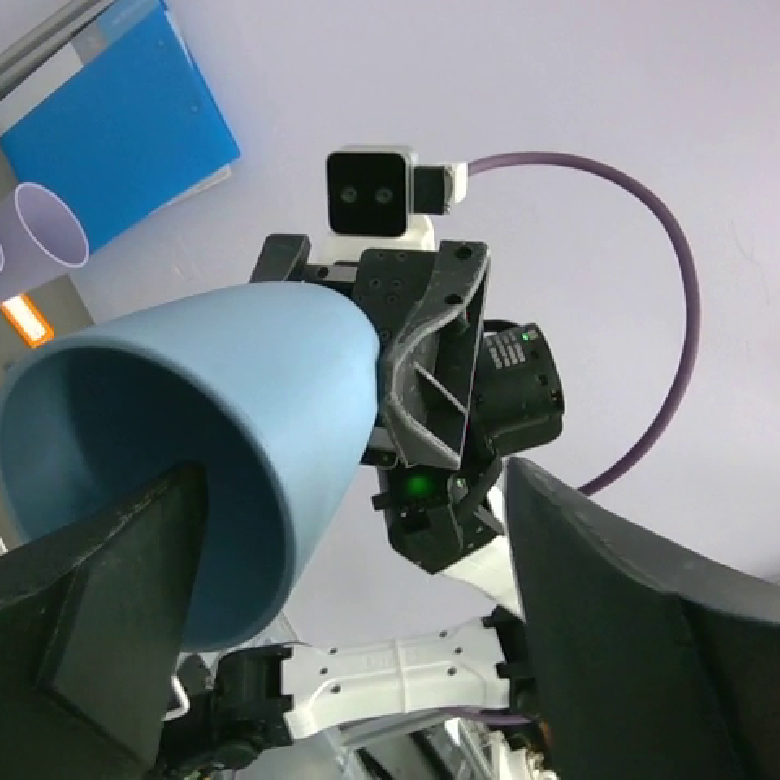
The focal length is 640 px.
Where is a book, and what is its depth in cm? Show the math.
Pixel: (117, 125)
Edge pixels: (66, 44), (157, 209)
Apparent size = √((157 - 66)² + (209 - 44)²) = 188 px
Real size ≈ 23.6 cm
Depth = focal length · real size / apparent size = 640 · 23.6 / 188 = 80.3 cm
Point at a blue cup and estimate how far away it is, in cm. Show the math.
Pixel: (247, 381)
Edge pixels: (43, 347), (333, 511)
Apparent size = √((333 - 43)² + (511 - 347)²) = 333 px
Real size ≈ 7.1 cm
Depth = focal length · real size / apparent size = 640 · 7.1 / 333 = 13.6 cm
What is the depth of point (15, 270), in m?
0.581
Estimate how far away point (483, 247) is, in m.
0.277
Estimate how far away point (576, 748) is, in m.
0.099
